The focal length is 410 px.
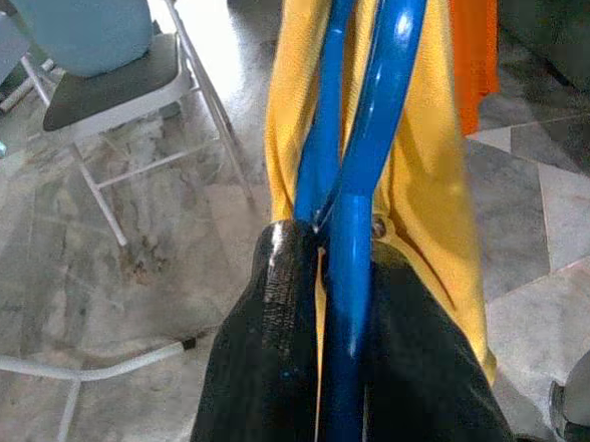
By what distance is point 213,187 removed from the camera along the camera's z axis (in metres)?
1.27

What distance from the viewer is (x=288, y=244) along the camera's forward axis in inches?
3.06

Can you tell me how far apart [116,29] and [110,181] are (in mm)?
403

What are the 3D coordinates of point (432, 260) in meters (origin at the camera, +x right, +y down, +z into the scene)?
(0.042, 0.012, 0.125)

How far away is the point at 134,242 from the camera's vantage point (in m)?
1.21

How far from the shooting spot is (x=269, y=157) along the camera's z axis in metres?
0.14

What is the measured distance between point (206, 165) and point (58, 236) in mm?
520

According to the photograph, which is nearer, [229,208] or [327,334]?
[327,334]

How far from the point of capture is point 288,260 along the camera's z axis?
0.243 feet

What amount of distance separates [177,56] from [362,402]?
1074 mm

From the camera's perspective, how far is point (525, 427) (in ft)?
2.30

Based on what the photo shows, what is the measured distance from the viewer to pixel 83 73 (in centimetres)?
105.7

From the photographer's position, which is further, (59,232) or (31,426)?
(59,232)

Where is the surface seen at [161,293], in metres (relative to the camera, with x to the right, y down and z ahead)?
(-0.349, 0.189, 1.068)

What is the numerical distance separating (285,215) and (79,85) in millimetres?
1118

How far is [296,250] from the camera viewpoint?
0.08 metres

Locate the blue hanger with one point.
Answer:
[359,181]

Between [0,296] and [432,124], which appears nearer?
[432,124]
